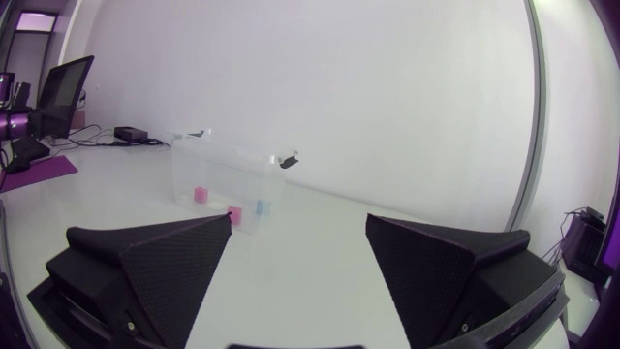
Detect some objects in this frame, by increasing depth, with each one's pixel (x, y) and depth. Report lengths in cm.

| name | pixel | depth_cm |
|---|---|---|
| clear plastic bin | [211, 177] | 43.3 |
| pink cube | [235, 212] | 43.6 |
| pink cube | [201, 195] | 45.1 |
| black power adapter | [130, 135] | 88.1 |

